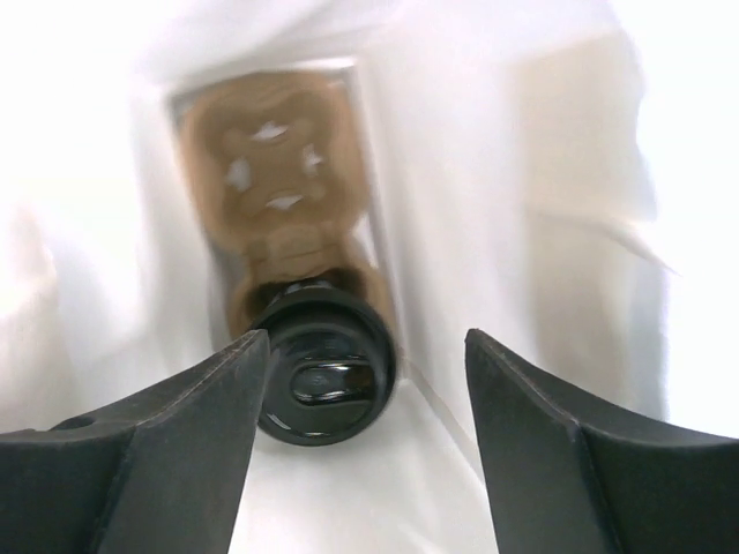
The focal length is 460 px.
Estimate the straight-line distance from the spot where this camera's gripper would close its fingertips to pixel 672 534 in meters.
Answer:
0.104

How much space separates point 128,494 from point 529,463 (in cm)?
7.0

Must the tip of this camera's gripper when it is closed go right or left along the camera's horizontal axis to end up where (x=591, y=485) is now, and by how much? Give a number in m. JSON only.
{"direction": "right", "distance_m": 0.033}

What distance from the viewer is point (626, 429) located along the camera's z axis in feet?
0.231

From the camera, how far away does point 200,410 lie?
0.297 ft

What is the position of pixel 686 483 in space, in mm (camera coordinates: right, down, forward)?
(34, 22, 48)

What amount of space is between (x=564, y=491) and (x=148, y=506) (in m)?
0.066

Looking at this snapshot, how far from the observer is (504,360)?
11.3cm

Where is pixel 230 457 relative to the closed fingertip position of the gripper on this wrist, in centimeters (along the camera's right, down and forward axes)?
(-3.2, 2.3, -4.1)

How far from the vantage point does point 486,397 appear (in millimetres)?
121

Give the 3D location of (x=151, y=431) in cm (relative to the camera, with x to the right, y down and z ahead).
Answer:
(-3.5, 2.4, 7.1)

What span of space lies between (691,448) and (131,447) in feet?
0.229

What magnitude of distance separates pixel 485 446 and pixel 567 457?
0.175ft

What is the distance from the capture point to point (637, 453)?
0.174 ft

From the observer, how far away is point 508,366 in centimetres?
10.8

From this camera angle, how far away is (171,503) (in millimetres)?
78

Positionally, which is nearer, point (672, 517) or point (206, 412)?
point (672, 517)

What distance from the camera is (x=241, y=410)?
11.8 centimetres

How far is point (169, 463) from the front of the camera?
0.077m

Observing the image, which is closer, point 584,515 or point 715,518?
point 715,518

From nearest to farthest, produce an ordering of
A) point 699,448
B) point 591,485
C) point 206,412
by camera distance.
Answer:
point 699,448
point 591,485
point 206,412

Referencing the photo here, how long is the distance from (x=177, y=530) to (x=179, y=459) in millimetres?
13

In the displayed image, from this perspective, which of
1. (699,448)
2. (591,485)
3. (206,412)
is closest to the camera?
(699,448)

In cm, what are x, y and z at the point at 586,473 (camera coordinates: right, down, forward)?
(3.1, 2.8, 6.5)

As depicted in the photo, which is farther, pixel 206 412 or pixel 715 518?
pixel 206 412
